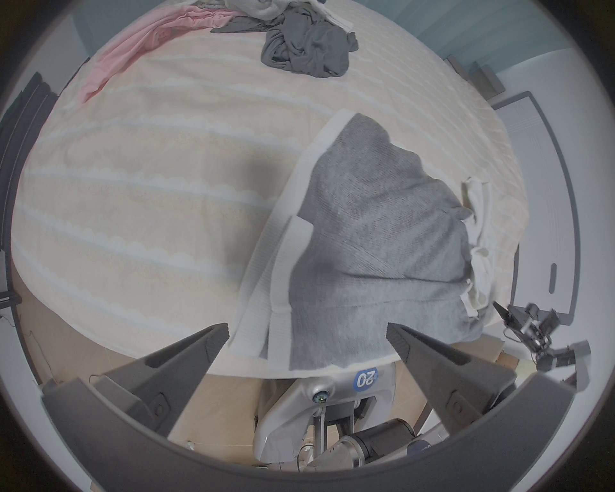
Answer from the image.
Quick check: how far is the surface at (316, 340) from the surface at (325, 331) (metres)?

0.016 m

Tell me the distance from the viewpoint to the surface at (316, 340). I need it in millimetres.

191 mm

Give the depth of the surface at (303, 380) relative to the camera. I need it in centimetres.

38.8 cm

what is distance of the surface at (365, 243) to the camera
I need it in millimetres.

197 mm

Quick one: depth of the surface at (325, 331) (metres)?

0.193 m

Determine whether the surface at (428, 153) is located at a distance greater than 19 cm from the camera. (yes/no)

yes

